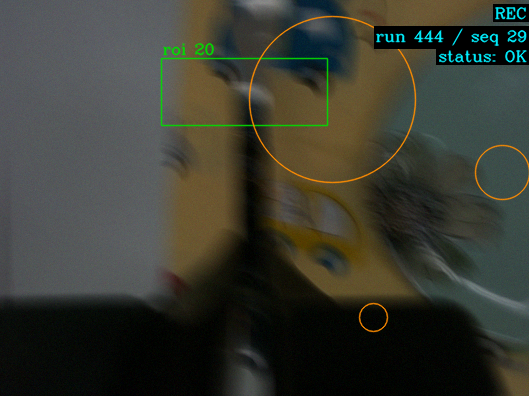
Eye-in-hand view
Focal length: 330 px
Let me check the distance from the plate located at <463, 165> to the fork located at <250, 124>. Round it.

15 centimetres

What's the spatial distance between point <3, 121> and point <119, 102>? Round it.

19 centimetres

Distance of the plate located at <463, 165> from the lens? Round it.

20 centimetres

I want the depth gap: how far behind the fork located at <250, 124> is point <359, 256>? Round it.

10 centimetres

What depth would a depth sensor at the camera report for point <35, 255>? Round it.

40 centimetres

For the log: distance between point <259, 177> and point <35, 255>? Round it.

39 centimetres

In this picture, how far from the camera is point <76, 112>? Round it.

34 centimetres

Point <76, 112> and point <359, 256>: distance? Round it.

31 centimetres

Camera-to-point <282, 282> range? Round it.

9 centimetres

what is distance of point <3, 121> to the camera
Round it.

39 centimetres

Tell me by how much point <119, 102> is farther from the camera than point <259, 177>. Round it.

17 centimetres

